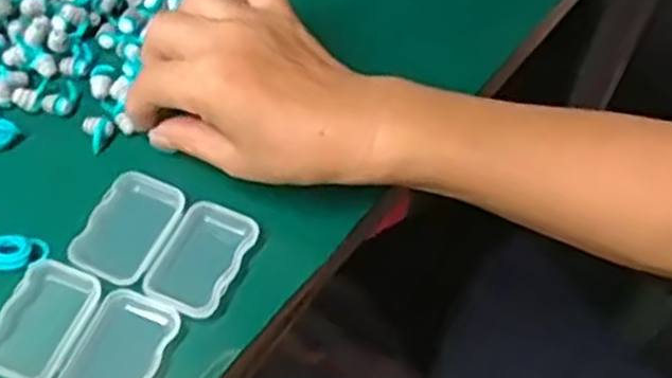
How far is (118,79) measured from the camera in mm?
445

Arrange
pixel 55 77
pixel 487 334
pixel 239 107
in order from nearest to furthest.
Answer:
pixel 239 107 < pixel 55 77 < pixel 487 334

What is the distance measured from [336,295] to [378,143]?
0.315 m

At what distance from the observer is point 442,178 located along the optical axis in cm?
37.8

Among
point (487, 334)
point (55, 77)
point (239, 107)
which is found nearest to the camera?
point (239, 107)

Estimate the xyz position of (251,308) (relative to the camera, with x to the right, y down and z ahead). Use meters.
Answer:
(-0.040, 0.056, 0.391)

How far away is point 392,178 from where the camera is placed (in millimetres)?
377

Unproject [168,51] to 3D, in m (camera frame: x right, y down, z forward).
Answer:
(-0.079, -0.065, 0.396)

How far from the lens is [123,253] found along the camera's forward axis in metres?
0.396

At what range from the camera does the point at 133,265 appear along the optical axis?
396mm

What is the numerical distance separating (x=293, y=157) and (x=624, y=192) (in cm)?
14.8

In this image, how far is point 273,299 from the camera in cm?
39.7

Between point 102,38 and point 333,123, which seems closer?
point 333,123

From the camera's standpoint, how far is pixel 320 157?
374mm

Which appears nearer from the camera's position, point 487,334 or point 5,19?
point 5,19

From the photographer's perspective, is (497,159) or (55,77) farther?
(55,77)

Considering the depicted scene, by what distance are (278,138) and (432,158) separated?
70mm

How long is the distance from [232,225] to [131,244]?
49 millimetres

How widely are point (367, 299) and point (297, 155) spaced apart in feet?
1.058

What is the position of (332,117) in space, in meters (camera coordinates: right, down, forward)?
(-0.002, -0.032, 0.371)

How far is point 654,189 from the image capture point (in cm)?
36.8

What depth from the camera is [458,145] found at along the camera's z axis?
0.374 meters

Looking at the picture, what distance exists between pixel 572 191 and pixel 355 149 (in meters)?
0.100
